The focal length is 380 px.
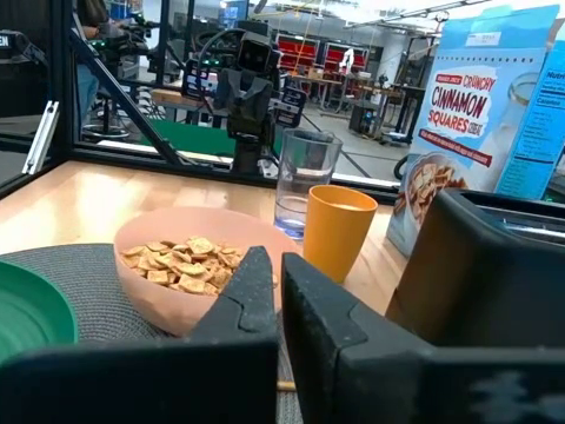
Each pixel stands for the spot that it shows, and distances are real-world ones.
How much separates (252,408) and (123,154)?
0.785 m

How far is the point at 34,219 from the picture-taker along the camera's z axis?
0.462 metres

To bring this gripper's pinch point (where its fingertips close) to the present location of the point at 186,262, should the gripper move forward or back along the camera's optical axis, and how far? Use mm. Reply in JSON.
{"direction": "forward", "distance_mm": 220}

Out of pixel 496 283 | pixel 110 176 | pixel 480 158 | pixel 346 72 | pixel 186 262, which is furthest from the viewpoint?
pixel 346 72

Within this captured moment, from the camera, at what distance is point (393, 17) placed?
14.787 feet

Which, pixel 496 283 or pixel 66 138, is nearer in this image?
pixel 496 283

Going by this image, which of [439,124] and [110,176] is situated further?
[110,176]

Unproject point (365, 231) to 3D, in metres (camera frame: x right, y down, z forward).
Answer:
(0.091, 0.022, 0.438)

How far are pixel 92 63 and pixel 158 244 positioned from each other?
0.496m

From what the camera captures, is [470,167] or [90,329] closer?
[90,329]

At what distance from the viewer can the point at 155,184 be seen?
65.9cm

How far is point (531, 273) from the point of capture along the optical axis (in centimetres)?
24.6

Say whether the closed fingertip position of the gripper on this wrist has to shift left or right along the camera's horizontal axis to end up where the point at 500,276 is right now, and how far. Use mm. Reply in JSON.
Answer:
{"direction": "right", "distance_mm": 137}

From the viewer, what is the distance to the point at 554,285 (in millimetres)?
247

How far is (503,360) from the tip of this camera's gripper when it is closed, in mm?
73

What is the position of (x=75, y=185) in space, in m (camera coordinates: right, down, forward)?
(-0.334, -0.043, 0.589)

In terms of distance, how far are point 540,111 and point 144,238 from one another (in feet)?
1.310

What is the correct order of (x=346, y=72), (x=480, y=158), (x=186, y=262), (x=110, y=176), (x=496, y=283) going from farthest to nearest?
(x=346, y=72) > (x=110, y=176) > (x=480, y=158) > (x=186, y=262) > (x=496, y=283)

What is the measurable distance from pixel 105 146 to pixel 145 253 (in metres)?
0.512

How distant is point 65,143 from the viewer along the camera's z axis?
68.6 cm

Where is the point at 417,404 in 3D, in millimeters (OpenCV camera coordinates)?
(16, 23, 47)

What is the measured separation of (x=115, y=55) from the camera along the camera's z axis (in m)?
2.191

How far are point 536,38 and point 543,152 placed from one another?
0.351 feet

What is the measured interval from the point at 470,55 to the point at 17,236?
1.880 ft

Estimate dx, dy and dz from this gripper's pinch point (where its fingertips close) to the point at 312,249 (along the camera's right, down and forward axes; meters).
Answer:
(0.034, 0.025, 0.347)

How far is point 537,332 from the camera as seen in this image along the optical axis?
25.8 cm

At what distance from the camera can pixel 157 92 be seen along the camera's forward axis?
2.236m
